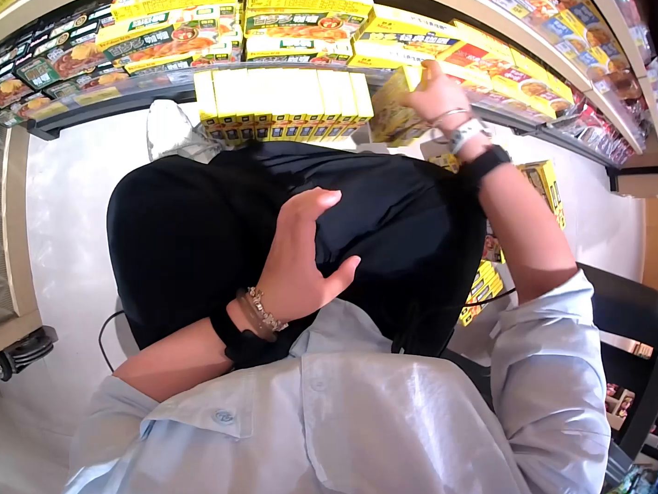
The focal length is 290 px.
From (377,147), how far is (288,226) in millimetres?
369

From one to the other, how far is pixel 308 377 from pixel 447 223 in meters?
0.243

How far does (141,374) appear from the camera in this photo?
0.719 ft

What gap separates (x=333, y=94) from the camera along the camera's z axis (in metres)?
0.359

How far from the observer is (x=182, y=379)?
0.221m

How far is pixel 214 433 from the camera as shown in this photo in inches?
5.92

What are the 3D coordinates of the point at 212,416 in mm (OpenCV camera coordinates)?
(-77, 116, 157)

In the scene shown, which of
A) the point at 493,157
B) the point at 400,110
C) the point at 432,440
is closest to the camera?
the point at 432,440

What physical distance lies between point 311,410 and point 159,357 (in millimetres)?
163

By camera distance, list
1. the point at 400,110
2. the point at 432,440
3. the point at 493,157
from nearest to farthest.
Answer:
the point at 432,440
the point at 493,157
the point at 400,110

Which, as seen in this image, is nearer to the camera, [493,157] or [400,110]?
[493,157]

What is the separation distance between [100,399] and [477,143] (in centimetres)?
47.0

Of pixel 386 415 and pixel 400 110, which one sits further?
pixel 400 110

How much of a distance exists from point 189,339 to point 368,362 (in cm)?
17.3

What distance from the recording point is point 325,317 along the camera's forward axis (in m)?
0.385

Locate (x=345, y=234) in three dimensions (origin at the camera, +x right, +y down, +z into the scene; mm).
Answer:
(24, -17, 398)

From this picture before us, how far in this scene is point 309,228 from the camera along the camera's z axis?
0.791 ft

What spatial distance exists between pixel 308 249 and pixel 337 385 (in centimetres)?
11.7

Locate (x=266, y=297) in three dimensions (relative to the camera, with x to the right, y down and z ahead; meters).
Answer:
(-0.058, 0.048, 0.260)

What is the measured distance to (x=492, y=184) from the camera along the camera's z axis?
0.812 ft

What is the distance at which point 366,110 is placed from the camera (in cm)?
37.7

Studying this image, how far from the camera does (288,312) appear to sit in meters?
0.262

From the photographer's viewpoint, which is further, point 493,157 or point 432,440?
point 493,157
